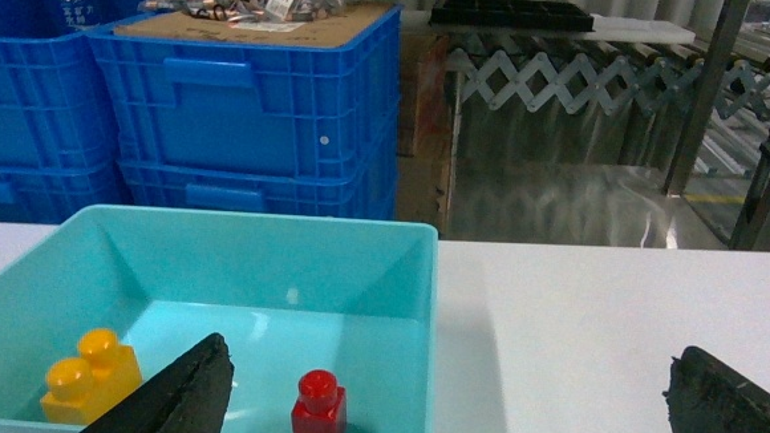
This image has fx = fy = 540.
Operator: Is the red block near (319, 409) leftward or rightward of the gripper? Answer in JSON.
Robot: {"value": "left"}
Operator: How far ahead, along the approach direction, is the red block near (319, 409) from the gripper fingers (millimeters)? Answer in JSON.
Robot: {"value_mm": 170}
